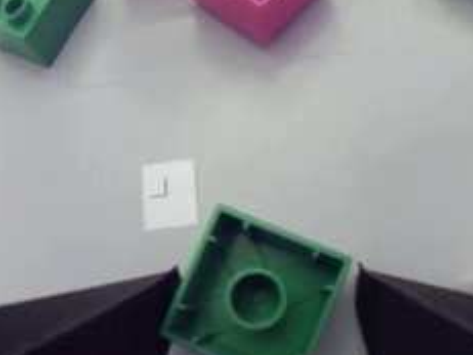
Prompt: i need the depth for the green brick
Use cm. Number only.
Response: 9.6

Prompt: I'd like to know the width of the small white marker. Use cm. Number only.
Response: 1.5

